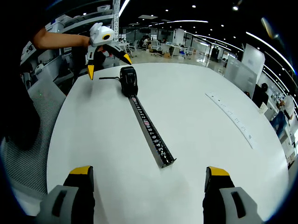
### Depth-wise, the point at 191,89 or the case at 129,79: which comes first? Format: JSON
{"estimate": "case at 129,79"}

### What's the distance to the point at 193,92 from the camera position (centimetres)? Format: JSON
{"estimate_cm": 34.2}

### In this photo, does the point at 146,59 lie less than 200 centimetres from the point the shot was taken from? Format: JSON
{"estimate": false}

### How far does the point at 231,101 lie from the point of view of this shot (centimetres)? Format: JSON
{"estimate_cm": 33.5}

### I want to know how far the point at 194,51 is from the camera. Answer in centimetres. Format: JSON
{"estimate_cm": 412.4}

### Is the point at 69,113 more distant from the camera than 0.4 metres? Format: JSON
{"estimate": false}

